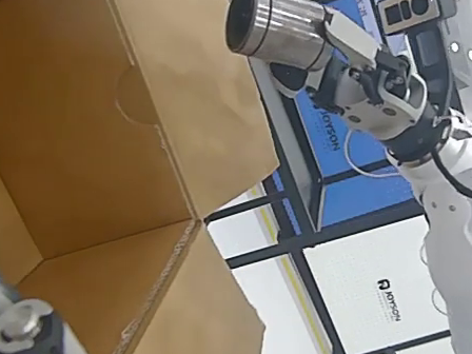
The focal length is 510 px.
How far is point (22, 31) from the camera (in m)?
0.40
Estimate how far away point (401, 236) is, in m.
3.51
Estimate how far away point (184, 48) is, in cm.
44.7
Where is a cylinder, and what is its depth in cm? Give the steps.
Pixel: (272, 24)
Endpoints: (227, 11), (327, 43)
Span in the image = √((327 − 227)² + (43 − 11)²) = 105 px
Real span ≈ 7.8 cm
Distance = focal length × real span ÷ span in the image = 510 × 7.8 ÷ 105 = 37.9 cm
